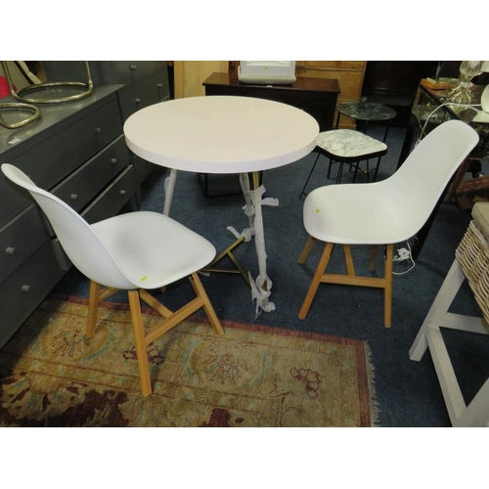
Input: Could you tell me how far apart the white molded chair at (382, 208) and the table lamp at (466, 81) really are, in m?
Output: 0.797 meters.
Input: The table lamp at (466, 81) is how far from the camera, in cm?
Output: 212.9 centimeters.
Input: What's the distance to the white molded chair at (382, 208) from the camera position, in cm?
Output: 187.4 centimeters.
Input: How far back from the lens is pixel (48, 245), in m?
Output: 1.806 meters.
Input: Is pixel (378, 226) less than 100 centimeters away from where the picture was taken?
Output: No.
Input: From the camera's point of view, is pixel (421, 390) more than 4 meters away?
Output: No.
